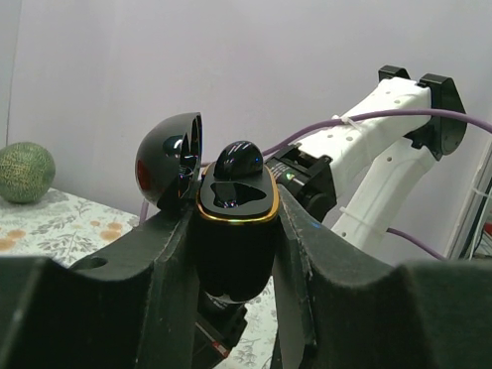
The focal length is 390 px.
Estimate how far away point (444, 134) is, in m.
0.50
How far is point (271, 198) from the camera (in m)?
0.12
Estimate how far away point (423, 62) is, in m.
0.72
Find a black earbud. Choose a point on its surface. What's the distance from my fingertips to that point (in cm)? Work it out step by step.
Where the fingertips would meet: at (236, 191), depth ≈ 14.9 cm
Black earbud: at (240, 161), depth ≈ 13.0 cm
Ahead = object depth - fingertip depth = 13.0 - 14.9 = -1.9 cm
Right of the fingertips ≈ 0.1 cm
Down from the fingertips ≈ -1.2 cm
Distance = √(ahead² + right² + down²) = √((-1.9)² + 0.1² + (-1.2)²) = 2.2 cm
